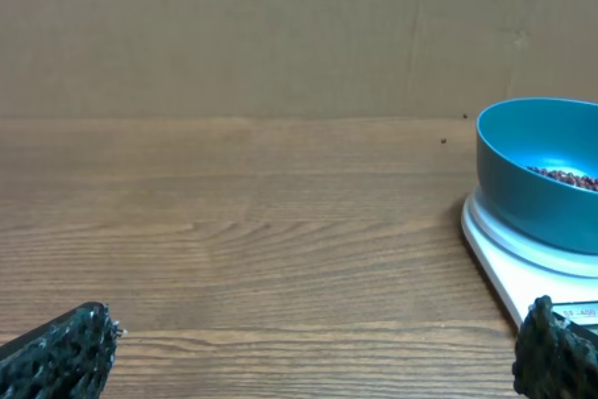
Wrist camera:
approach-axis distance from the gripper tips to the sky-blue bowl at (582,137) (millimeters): 301
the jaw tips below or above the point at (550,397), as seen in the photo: above
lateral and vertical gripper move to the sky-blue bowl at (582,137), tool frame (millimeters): right 241 / down 70
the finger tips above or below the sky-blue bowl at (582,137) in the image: below
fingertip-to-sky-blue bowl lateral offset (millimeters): right 241
